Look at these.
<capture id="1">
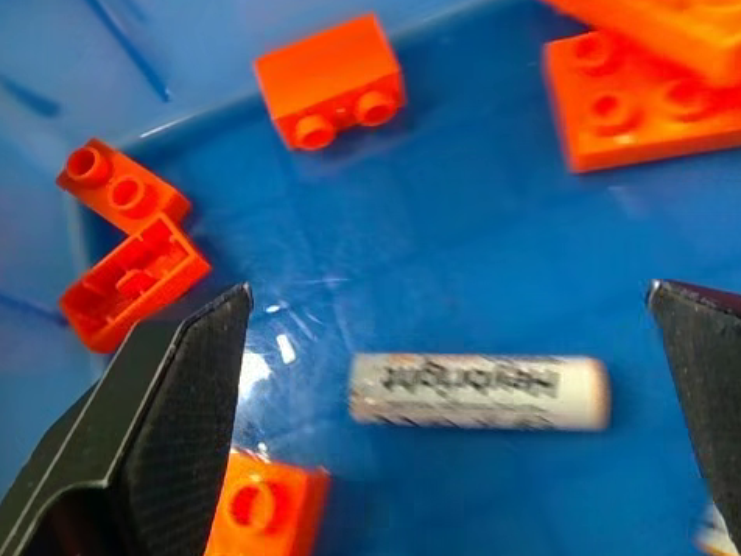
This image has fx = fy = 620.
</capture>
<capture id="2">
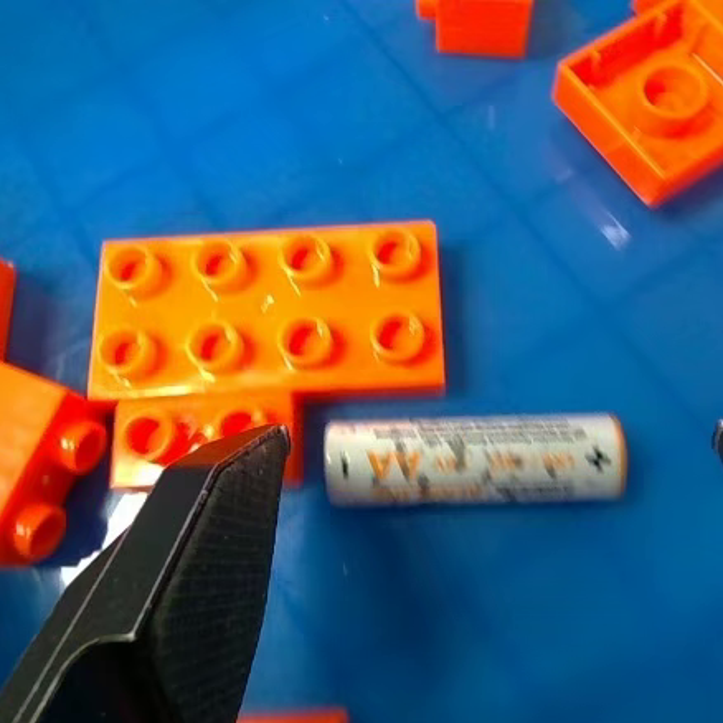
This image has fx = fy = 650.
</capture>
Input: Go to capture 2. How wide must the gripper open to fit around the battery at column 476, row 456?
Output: about 1.5 cm
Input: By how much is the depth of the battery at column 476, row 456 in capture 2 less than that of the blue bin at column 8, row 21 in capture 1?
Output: 2.4 cm
